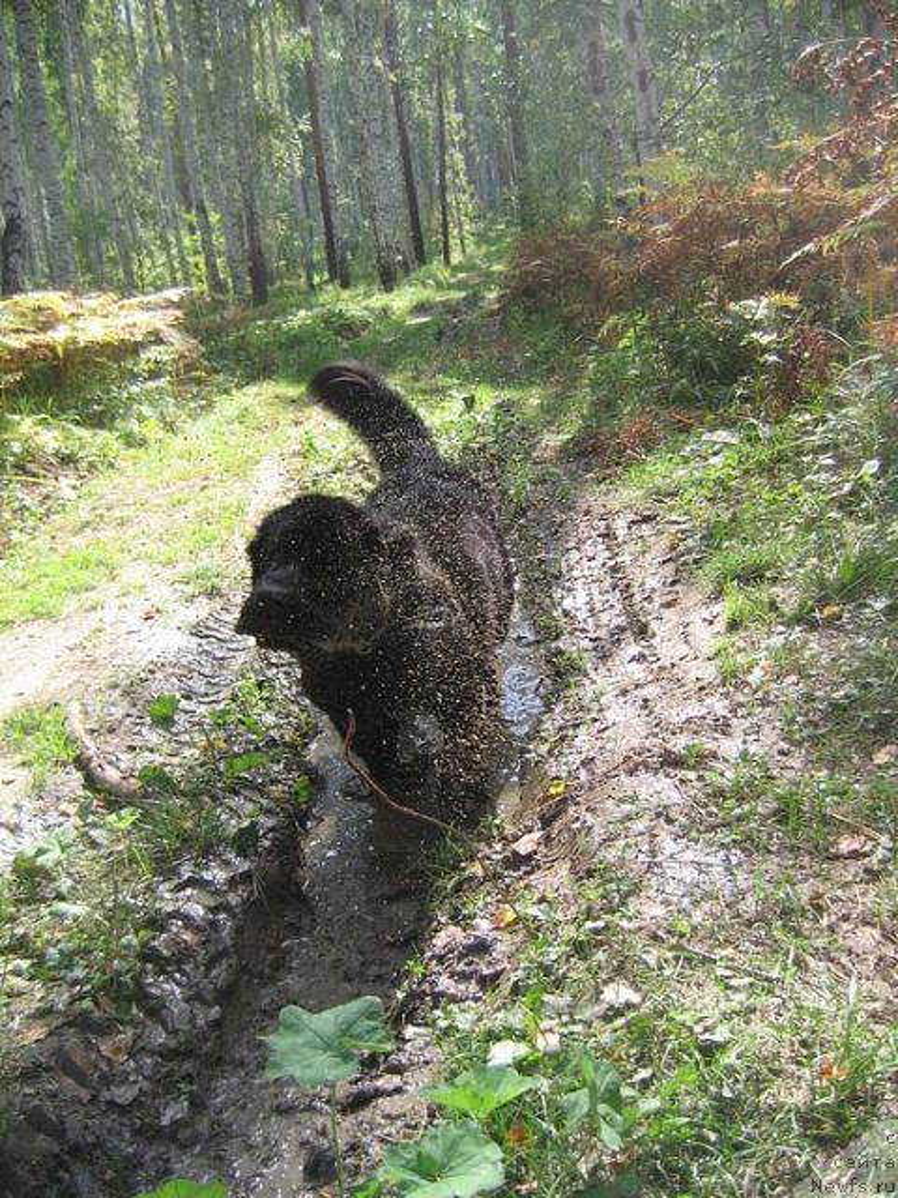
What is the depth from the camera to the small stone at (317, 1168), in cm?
252.0
